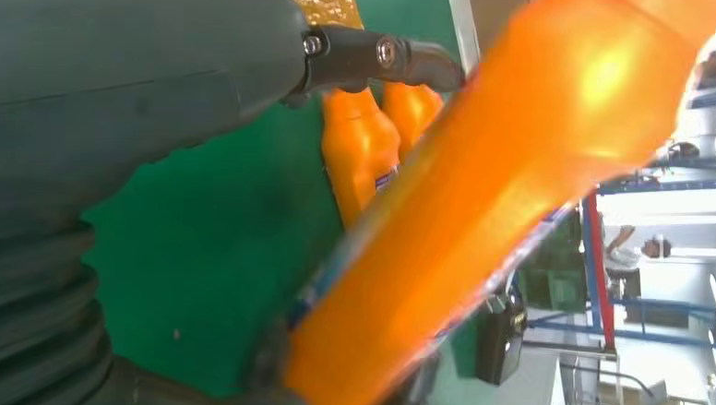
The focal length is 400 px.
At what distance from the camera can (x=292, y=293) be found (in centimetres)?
40.3

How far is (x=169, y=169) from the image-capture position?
305 mm

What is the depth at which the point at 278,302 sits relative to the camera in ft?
1.274

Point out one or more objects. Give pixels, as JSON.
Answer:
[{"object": "held bottle", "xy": [495, 205]}]

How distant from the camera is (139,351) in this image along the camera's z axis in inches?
11.24
